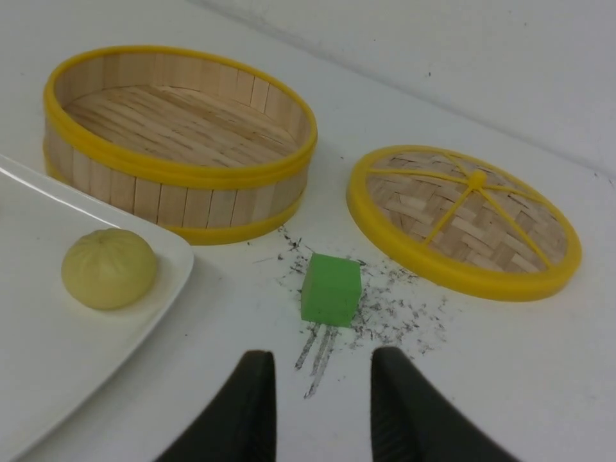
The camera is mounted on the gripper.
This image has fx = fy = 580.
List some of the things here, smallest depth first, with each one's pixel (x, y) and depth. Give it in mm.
- yellow-green dumpling: [108, 269], 349 mm
- green block: [331, 292], 390 mm
- woven bamboo steamer lid: [461, 222], 497 mm
- bamboo steamer basket: [203, 147], 508 mm

